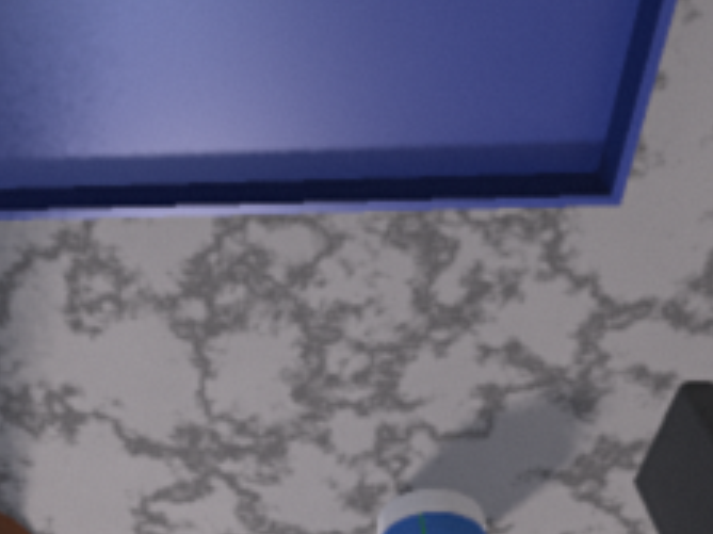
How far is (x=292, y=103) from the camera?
29.8 centimetres

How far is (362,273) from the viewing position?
0.35m

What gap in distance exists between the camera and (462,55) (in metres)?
0.29

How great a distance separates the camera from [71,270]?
1.104 ft

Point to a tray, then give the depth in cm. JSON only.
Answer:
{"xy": [84, 81], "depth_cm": 28.6}
